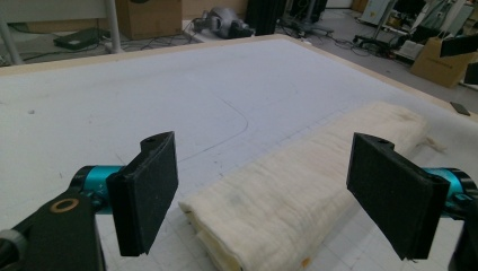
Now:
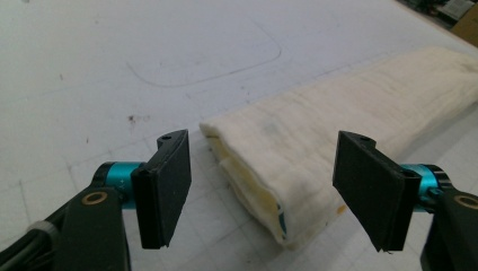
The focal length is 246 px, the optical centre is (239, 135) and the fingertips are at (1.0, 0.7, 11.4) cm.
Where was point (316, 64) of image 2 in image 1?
[278, 131]
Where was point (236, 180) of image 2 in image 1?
[210, 249]
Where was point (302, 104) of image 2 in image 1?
[262, 173]
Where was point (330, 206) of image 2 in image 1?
[288, 262]
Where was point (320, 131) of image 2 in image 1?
[277, 196]
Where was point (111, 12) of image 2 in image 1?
[102, 111]
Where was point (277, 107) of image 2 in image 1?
[242, 180]
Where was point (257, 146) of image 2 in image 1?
[224, 217]
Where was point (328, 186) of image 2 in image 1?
[286, 245]
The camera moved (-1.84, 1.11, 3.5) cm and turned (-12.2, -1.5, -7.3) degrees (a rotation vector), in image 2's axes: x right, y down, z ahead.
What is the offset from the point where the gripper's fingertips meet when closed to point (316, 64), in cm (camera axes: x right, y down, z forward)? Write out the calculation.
Match in image 1: (278, 131)
Lens distortion: small
With the camera's turn undone = (278, 131) rotated by (12.2, 1.5, 7.3) degrees = (289, 83)
Parallax in x = 289 − 316 = -27 px
Pixels from centre = 289 − 239 = 50 px
Depth = (focal length × move right − pixels from centre × move ahead) ÷ parallax = (246 × (-1.84) − 50 × 3.5) ÷ (-27) = (-452.64 − 175) ÷ (-27) = -627.64 ÷ (-27) = 23.2 cm
Right of the camera = (x − centre x) × depth ÷ focal length = (316 − 239) × 23.2 ÷ 246 = 7.3 cm
Down from the camera = (y − centre y) × depth ÷ focal length = (64 − 135) × 23.2 ÷ 246 = -6.7 cm
From the fingertips = (right, down, depth) − fingertips = (7.3, -6.7, 23.2) − (1.0, 0.7, 11.4) = (6.3, -7.4, 11.8) cm
If I closed now, would that point be between the fingertips? no
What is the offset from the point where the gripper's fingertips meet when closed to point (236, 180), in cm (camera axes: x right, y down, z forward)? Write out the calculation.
Match in image 1: (210, 249)
Lens distortion: small
With the camera's turn undone = (210, 249) rotated by (12.2, 1.5, 7.3) degrees = (208, 186)
Parallax in x = 208 − 236 = -28 px
Pixels from centre = 208 − 239 = -31 px
Depth = (focal length × move right − pixels from centre × move ahead) ÷ parallax = (246 × (-1.84) − (-31) × 3.5) ÷ (-28) = (-452.64 − (-108.5)) ÷ (-28) = -344.14 ÷ (-28) = 12.3 cm
Right of the camera = (x − centre x) × depth ÷ focal length = (236 − 239) × 12.3 ÷ 246 = -0.2 cm
Down from the camera = (y − centre y) × depth ÷ focal length = (180 − 135) × 12.3 ÷ 246 = 2.2 cm
From the fingertips = (right, down, depth) − fingertips = (-0.2, 2.2, 12.3) − (1.0, 0.7, 11.4) = (-1.2, 1.5, 0.9) cm
If I closed now, would that point be between the fingertips? maybe
